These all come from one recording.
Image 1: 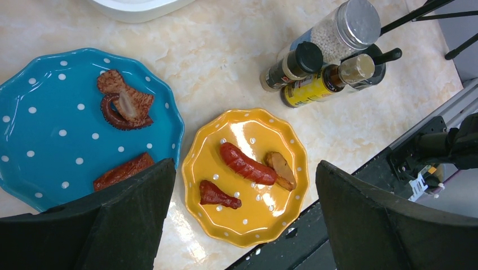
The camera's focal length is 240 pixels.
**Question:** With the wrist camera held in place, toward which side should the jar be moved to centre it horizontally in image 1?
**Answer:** left

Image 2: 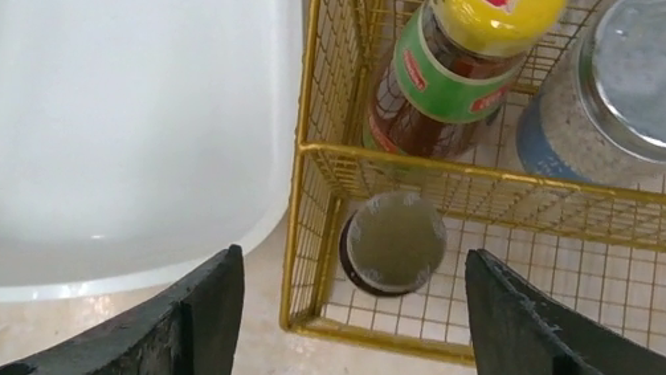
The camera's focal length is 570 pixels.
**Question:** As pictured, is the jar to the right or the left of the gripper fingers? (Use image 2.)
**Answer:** right

